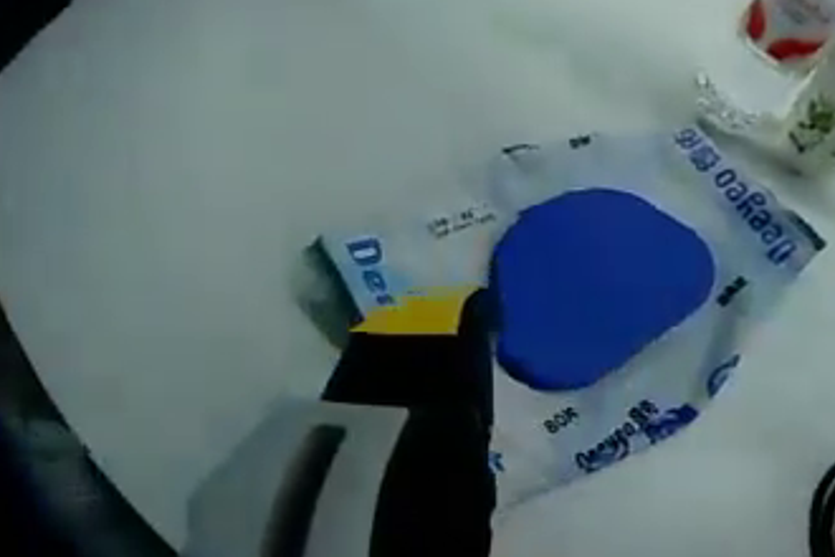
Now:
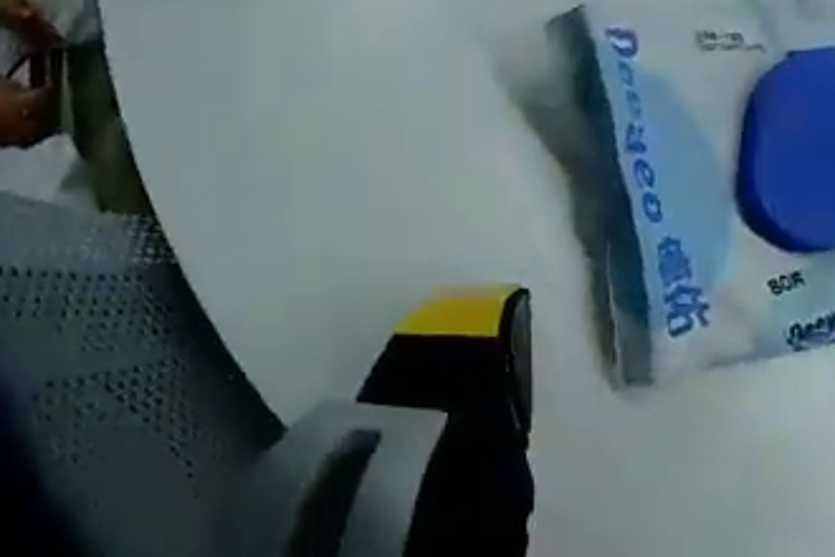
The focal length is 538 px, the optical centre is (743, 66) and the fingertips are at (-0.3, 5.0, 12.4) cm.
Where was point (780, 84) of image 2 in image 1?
[516, 245]
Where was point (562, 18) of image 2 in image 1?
[313, 247]
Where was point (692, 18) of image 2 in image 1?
[421, 211]
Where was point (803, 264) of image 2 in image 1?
[573, 400]
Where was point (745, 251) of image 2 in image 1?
[517, 401]
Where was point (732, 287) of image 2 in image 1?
[512, 435]
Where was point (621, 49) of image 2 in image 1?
[365, 259]
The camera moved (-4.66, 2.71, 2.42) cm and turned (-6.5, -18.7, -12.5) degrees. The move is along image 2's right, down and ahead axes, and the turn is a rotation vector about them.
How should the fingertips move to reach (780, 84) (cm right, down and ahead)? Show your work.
In image 1: (516, 245)
Lens distortion: too large to triangulate
Depth by eye: about 18.6 cm
Right of the camera = (x - centre x) * depth / focal length = (780 - 743) * 18.6 / 538 = 1.3 cm
Down from the camera = (y - centre y) * depth / focal length = (84 - 66) * 18.6 / 538 = 0.6 cm
From the fingertips = (right, down, depth) - fingertips = (1.3, 0.6, 18.6) - (-0.3, 5.0, 12.4) = (1.6, -4.4, 6.2) cm
If I closed now, would that point be between the fingertips? no
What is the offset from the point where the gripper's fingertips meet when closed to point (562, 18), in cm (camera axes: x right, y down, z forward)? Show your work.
In image 1: (313, 247)
Lens distortion: too large to triangulate
Depth by eye: about 14.1 cm
Right of the camera: about -5.0 cm
Down from the camera: about -1.3 cm
From the fingertips = (right, down, depth) - fingertips = (-5.0, -1.3, 14.1) - (-0.3, 5.0, 12.4) = (-4.7, -6.3, 1.7) cm
If I closed now, would that point be between the fingertips? no
